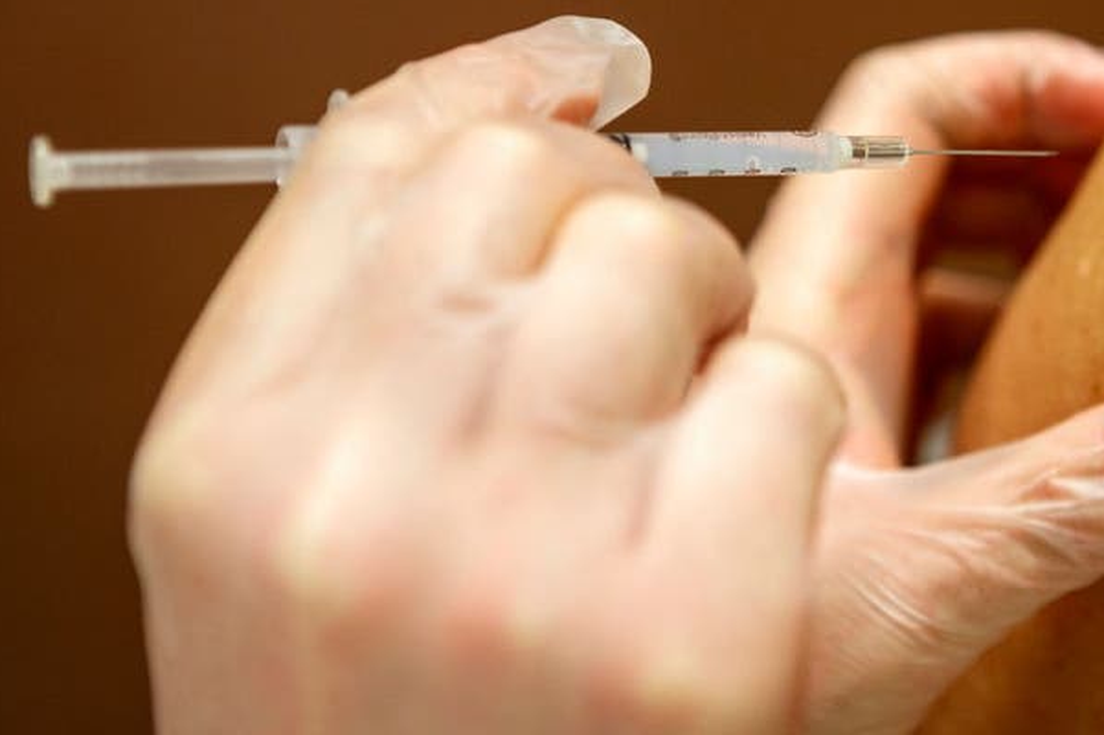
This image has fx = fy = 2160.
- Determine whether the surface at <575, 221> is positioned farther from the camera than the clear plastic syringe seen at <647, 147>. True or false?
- false
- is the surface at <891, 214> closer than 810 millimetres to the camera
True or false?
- true
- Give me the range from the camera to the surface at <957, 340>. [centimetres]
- 45.1 centimetres
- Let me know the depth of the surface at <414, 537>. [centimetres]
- 24.2 centimetres
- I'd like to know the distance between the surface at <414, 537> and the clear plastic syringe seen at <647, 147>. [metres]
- 0.082 metres
